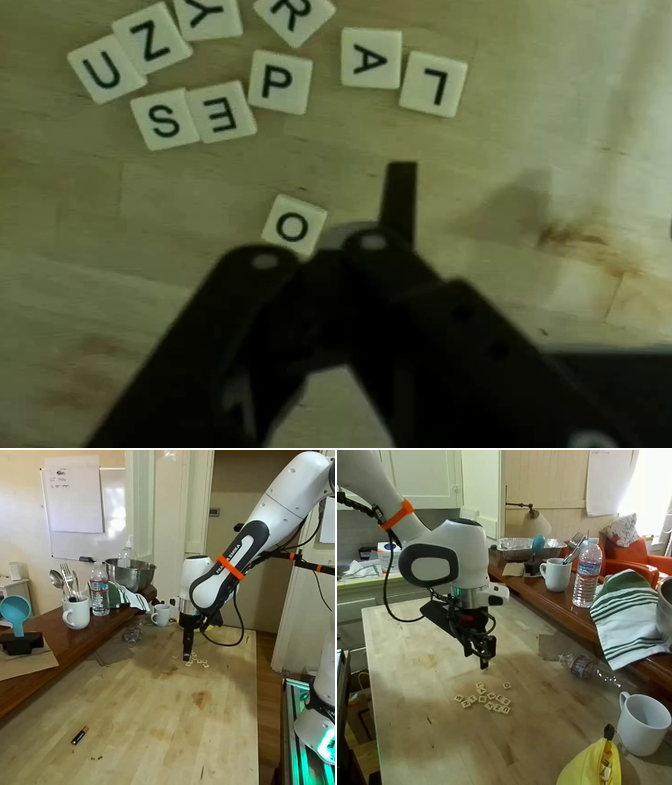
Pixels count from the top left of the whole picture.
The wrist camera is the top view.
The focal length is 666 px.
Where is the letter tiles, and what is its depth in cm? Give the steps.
Pixel: (281, 82)
Opposite edges: (249, 77), (309, 88)
Span in pixels = sqrt((309 - 249)**2 + (88 - 77)**2) = 61 px
Actual span ~ 1.9 cm
Distance = focal length * actual span / span in pixels = 666 * 1.9 / 61 = 20.7 cm
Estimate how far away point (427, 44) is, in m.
0.212
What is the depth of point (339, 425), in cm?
27.4
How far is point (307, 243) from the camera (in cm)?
23.6
